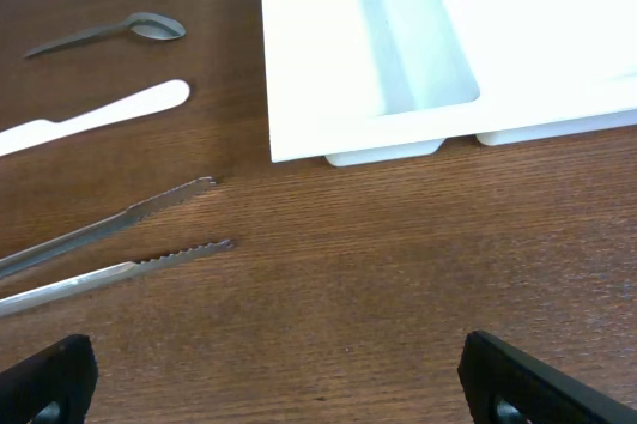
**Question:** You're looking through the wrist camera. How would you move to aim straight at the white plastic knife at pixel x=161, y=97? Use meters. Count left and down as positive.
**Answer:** (+0.08, -0.03)

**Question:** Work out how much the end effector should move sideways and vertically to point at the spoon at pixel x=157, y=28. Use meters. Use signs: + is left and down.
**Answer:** (+0.09, -0.07)

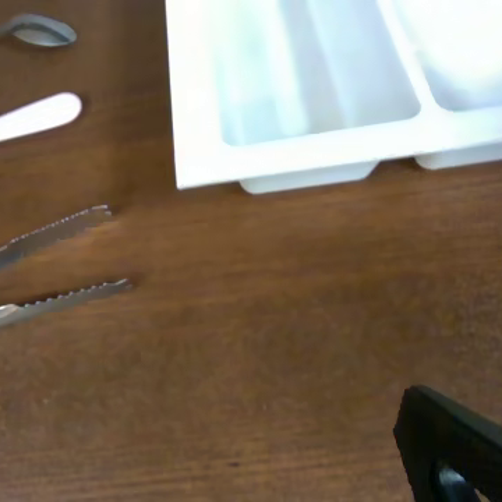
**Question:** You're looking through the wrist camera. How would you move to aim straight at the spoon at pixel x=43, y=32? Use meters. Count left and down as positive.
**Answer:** (+0.09, -0.07)

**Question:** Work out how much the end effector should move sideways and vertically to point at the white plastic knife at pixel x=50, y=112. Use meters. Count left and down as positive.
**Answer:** (+0.08, -0.03)

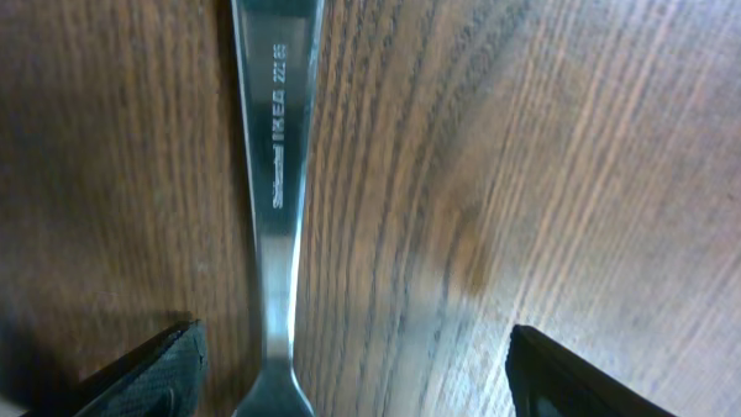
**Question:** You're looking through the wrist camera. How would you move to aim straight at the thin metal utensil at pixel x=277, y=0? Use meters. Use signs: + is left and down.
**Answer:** (+0.01, -0.07)

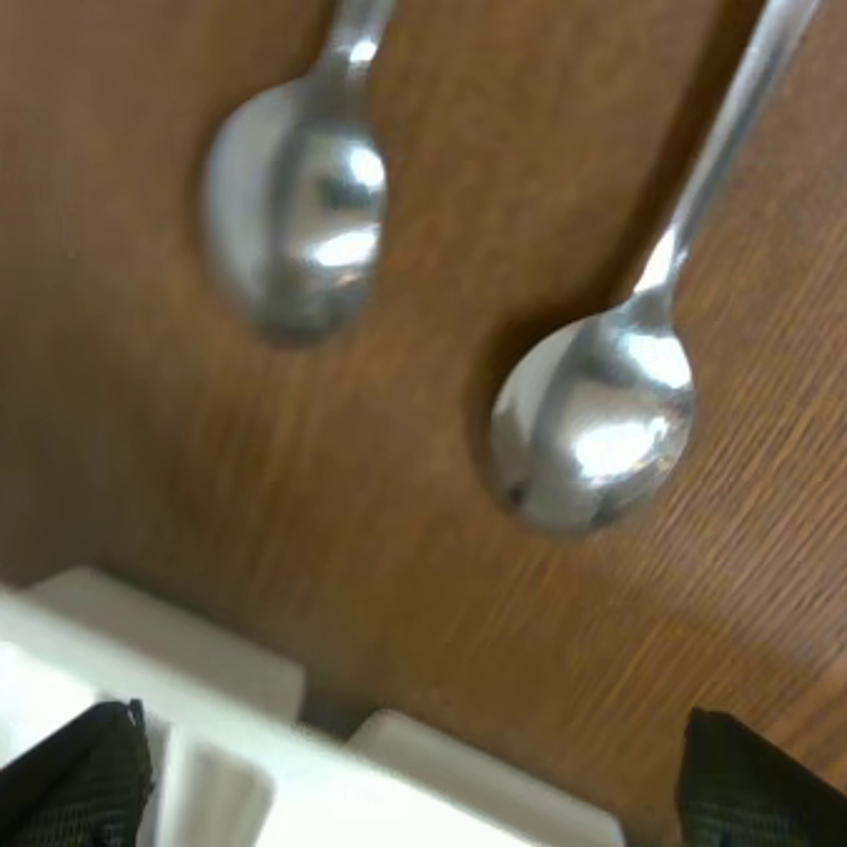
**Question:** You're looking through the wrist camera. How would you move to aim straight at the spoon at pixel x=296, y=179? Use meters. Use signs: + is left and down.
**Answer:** (+0.02, -0.05)

